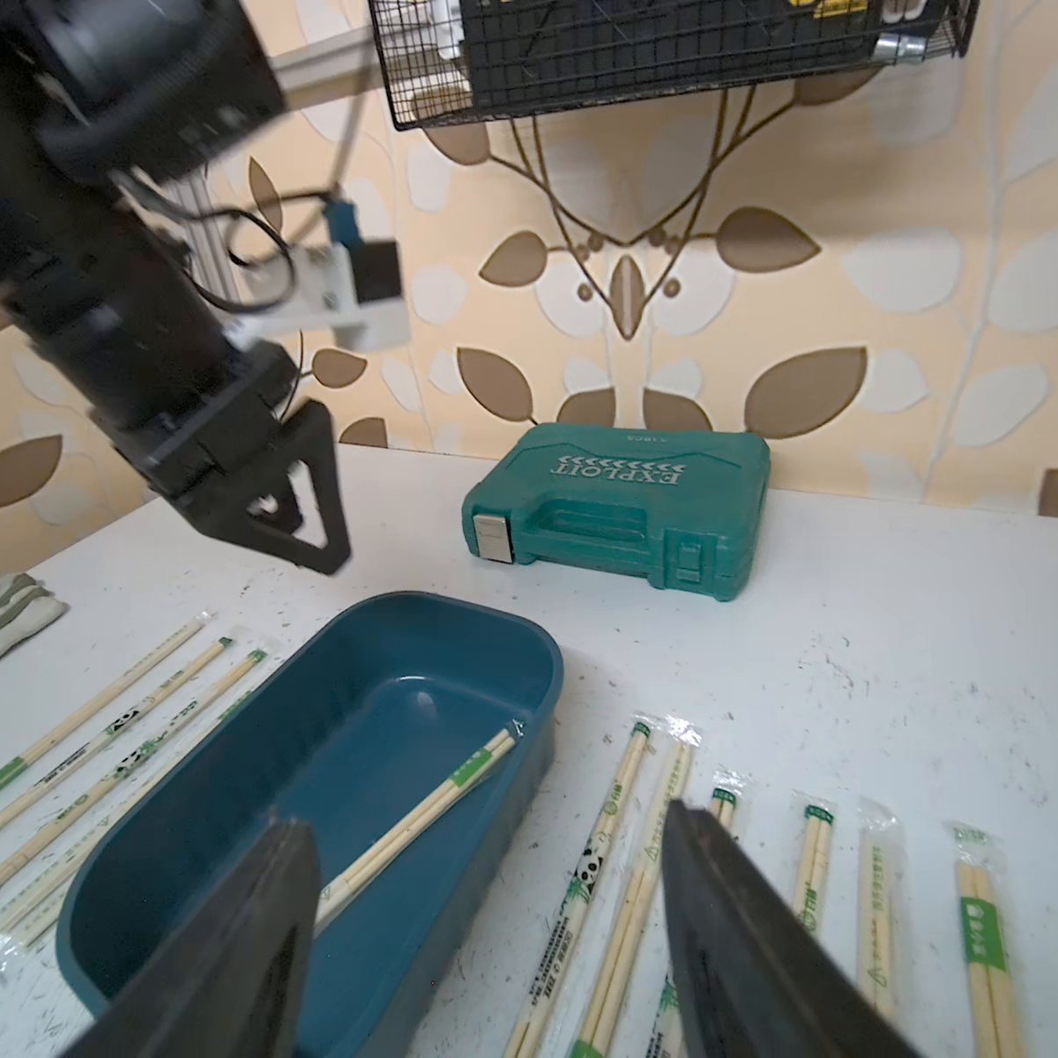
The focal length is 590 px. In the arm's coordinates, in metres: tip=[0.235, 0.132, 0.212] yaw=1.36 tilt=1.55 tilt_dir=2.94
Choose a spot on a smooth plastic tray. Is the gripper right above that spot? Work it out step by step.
Smooth plastic tray: pixel (420, 670)
Spot straight below the gripper: below the picture
Offset right in the picture ≈ -0.074 m
Offset up in the picture ≈ 0.265 m
Picture right, in the arm's axes = (cos(yaw), sin(yaw)) = (cos(1.36), sin(1.36)) = (0.209, 0.978)
Picture up, in the arm's axes = (-sin(yaw), cos(yaw)) = (-0.978, 0.209)
Move = offset right * picture right + offset up * picture up = -0.074 * (0.209, 0.978) + 0.265 * (-0.978, 0.209) = (-0.275, -0.017) m
Target = tip + move = (0.235, 0.132) + (-0.275, -0.017) = (-0.040, 0.115) m
Length of the move = sqrt((-0.275)^2 + (-0.017)^2) = 0.276 m
Lined up (within 0.02 m)? 0.276 >= 0.02, so no
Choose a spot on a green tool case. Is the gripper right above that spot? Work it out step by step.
Green tool case: pixel (597, 497)
Spot straight below the gripper: below the picture
Offset right in the picture ≈ 0.076 m
Offset up in the picture ≈ 0.397 m
Picture right, in the arm's axes = (cos(yaw), sin(yaw)) = (cos(1.36), sin(1.36)) = (0.209, 0.978)
Picture up, in the arm's axes = (-sin(yaw), cos(yaw)) = (-0.978, 0.209)
Move = offset right * picture right + offset up * picture up = 0.076 * (0.209, 0.978) + 0.397 * (-0.978, 0.209) = (-0.372, 0.157) m
Target = tip + move = (0.235, 0.132) + (-0.372, 0.157) = (-0.137, 0.289) m
Length of the move = sqrt((-0.372)^2 + 0.157^2) = 0.404 m
Lined up (within 0.02 m)? 0.404 >= 0.02, so no
